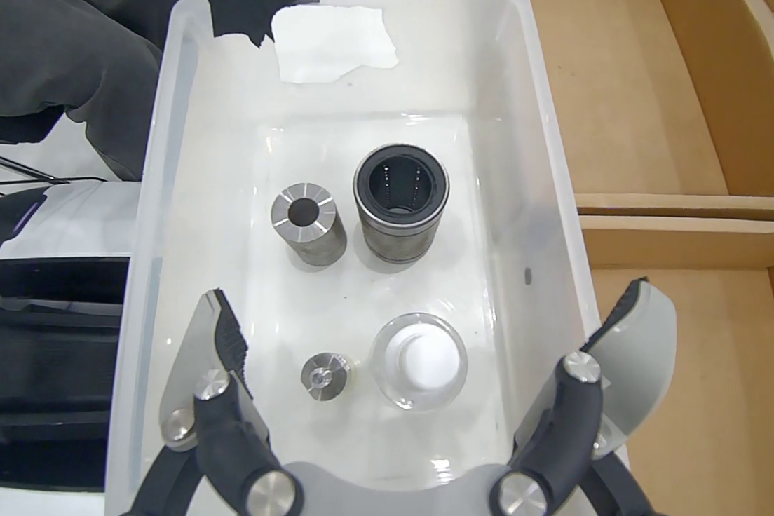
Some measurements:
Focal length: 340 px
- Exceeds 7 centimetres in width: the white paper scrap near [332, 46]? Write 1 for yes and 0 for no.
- 0
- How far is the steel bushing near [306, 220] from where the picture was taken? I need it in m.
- Close to 0.202 metres.
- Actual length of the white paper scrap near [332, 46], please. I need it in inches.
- 2.8 inches.
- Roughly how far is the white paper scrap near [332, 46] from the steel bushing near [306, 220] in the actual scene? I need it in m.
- Roughly 0.114 metres in a straight line.
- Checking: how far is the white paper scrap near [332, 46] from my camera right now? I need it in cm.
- That's 21.0 centimetres.
